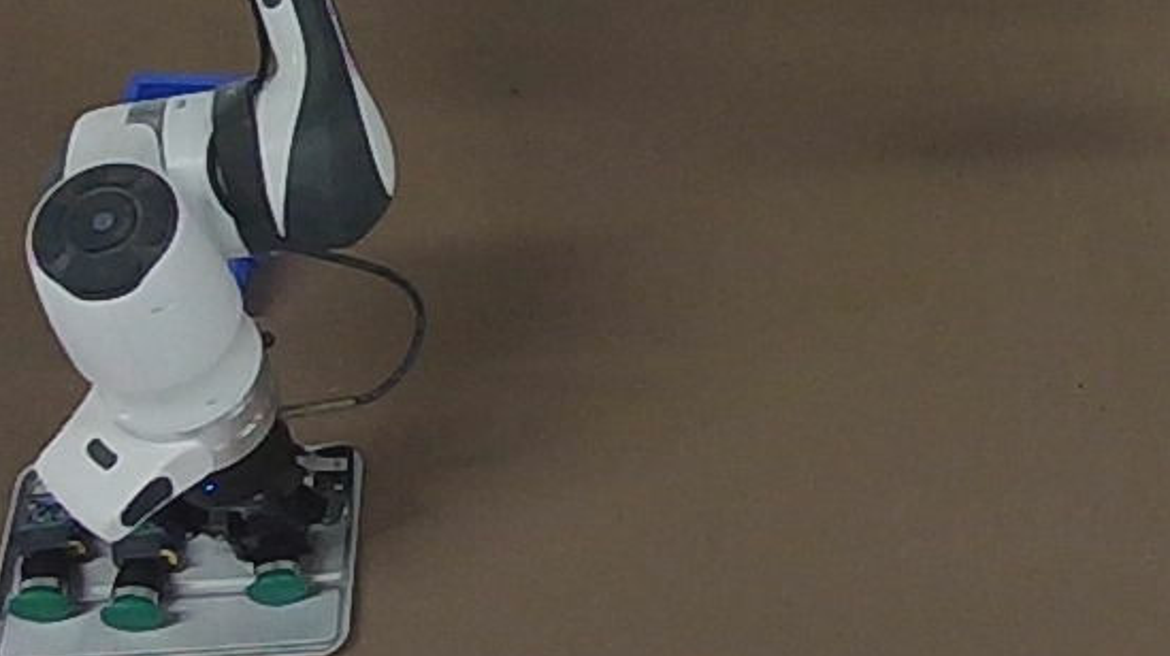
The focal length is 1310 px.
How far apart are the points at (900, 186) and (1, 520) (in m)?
0.706
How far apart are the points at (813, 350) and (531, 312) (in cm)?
21.5
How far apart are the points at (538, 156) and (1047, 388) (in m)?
0.443
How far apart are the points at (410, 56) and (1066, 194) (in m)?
0.569
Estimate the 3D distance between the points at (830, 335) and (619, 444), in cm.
18.1
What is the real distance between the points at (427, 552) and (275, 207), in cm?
30.8
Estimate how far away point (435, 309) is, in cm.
100.3
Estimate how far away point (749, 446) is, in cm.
94.2
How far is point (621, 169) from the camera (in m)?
1.082
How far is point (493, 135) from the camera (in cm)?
110.1
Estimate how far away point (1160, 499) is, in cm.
92.1
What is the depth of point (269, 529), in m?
0.865
